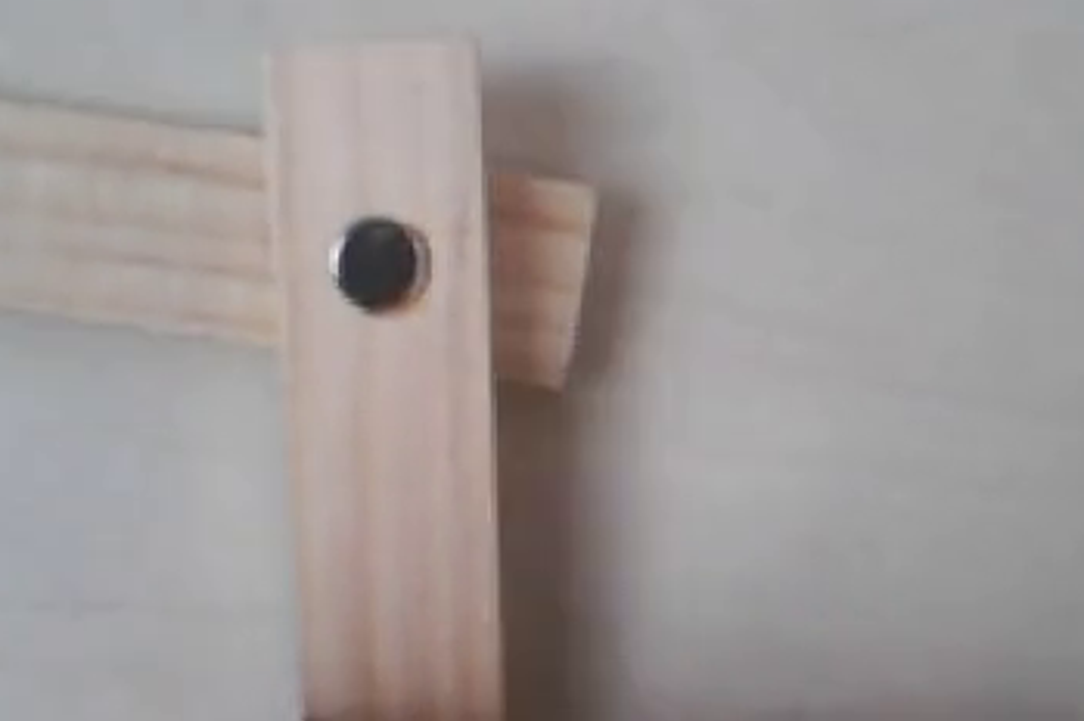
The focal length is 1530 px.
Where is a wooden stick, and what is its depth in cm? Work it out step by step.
Location: (374, 132)
Edge pixels: (304, 664), (503, 653)
Span in the image = sqrt((503 - 304)**2 + (664 - 653)**2) = 199 px
Actual span ~ 1.6 cm
Depth = focal length * actual span / span in the image = 1530 * 1.6 / 199 = 12.3 cm
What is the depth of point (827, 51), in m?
0.137
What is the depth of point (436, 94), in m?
0.117
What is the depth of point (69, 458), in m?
0.138
